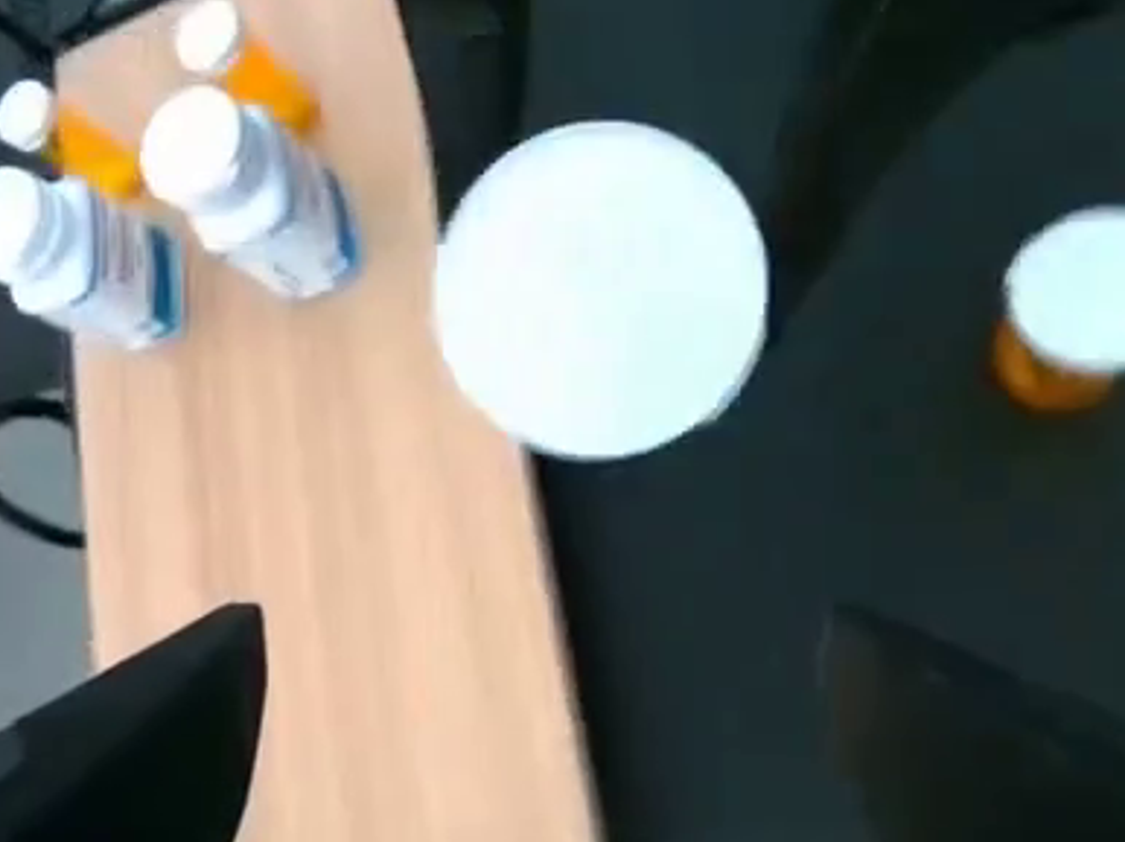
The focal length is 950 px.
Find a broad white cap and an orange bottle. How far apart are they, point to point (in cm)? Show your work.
Broad white cap: pixel (1106, 278), depth ≈ 25.1 cm
Orange bottle: pixel (222, 53), depth ≈ 33.3 cm
Offset across the image ≈ 27.6 cm
Depth offset = 33.3 − 25.1 = 8.2 cm
Distance = √(offset across the image² + depth offset²) = √(27.6² + 8.2²) = 28.8 cm
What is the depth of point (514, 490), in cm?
32.8
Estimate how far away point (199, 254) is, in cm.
39.5
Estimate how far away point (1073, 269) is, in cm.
25.4
